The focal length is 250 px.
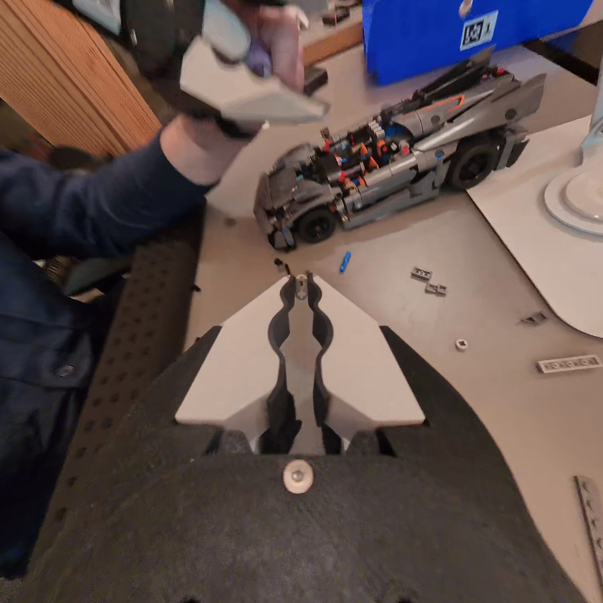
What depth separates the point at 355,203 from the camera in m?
0.26

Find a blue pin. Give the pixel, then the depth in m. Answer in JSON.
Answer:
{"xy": [344, 261], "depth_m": 0.261}

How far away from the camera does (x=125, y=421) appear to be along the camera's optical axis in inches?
2.47

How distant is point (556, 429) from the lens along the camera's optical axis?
15.5 centimetres

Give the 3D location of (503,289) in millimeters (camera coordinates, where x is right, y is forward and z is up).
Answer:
(164, 206, 10)

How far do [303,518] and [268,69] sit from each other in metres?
0.26

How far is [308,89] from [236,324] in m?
0.56

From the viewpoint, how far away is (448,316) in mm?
208

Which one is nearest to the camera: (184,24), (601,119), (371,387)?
(371,387)

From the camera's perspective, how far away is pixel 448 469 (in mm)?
54

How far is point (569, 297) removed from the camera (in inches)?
7.29

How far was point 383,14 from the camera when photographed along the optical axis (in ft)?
1.13

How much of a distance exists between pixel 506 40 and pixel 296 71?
400 millimetres

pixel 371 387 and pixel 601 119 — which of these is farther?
pixel 601 119

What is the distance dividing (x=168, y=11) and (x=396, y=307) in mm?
249

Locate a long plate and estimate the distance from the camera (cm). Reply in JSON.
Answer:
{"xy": [567, 363], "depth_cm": 16.5}

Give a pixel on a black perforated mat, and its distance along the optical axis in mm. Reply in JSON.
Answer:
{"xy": [143, 310], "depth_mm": 293}

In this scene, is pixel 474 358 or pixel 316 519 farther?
pixel 474 358

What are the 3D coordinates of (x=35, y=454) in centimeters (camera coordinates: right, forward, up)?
(-27.8, 26.5, -16.0)

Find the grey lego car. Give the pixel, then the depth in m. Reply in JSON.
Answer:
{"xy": [391, 169], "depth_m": 0.239}

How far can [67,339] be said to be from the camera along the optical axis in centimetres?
32.2

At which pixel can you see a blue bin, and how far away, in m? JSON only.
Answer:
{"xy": [424, 39], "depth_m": 0.366}
